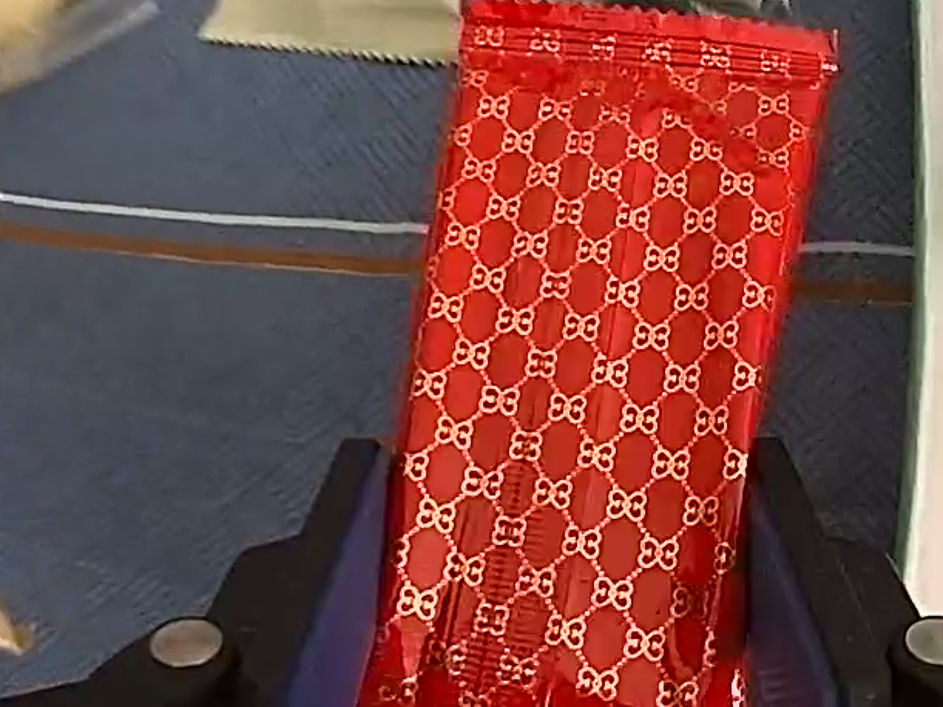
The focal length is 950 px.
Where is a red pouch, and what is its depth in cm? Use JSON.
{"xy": [630, 161], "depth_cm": 11.7}
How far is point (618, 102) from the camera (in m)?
0.120
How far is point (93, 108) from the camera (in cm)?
21.0
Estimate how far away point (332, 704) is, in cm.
7.9
